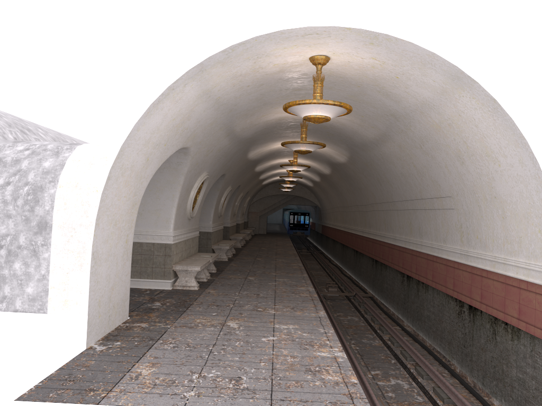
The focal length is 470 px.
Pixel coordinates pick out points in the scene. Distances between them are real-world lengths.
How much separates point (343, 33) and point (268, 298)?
5482 millimetres

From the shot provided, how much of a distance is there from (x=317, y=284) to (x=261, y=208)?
668 inches

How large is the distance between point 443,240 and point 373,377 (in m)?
3.07

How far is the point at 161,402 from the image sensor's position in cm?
418

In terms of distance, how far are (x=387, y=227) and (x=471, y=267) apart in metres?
6.16

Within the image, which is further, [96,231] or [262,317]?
[262,317]

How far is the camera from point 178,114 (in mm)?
6761

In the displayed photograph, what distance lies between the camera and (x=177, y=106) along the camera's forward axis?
6.45m

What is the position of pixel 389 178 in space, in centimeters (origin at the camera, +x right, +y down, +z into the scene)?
(312, -65, 1236)

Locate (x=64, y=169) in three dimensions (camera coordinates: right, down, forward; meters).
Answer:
(-3.34, -0.54, 7.59)

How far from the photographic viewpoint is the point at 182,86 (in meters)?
6.00

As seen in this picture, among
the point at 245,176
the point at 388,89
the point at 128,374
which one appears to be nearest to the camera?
the point at 128,374

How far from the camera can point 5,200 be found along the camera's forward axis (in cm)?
737

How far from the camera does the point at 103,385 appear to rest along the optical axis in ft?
14.8

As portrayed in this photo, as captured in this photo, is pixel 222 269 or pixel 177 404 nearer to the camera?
pixel 177 404

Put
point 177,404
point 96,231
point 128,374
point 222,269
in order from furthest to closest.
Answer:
point 222,269 > point 96,231 > point 128,374 > point 177,404

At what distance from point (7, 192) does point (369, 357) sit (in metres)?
7.33

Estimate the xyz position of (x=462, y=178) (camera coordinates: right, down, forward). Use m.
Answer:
(3.23, -0.41, 7.90)

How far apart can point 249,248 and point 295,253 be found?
2.51 meters

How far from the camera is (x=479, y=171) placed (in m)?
7.17

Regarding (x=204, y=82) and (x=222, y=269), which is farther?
(x=222, y=269)

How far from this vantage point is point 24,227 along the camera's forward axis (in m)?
7.32

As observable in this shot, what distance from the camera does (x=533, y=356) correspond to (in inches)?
245
